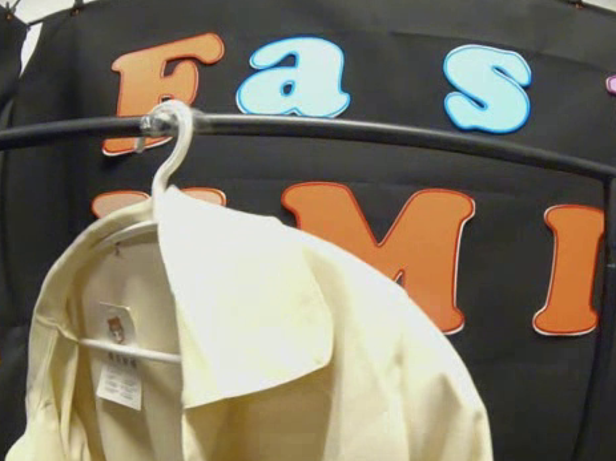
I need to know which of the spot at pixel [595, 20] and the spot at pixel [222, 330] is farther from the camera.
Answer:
the spot at pixel [595, 20]
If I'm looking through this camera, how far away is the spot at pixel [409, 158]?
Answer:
roughly 84.0 cm
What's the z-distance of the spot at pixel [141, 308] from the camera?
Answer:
roughly 31.4 cm
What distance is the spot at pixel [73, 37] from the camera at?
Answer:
roughly 98.2 cm
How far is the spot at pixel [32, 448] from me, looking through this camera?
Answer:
roughly 30.1 cm
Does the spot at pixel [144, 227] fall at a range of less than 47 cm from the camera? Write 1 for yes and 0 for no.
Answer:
1
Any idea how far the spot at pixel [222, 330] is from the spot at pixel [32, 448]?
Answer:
roughly 30.3 cm
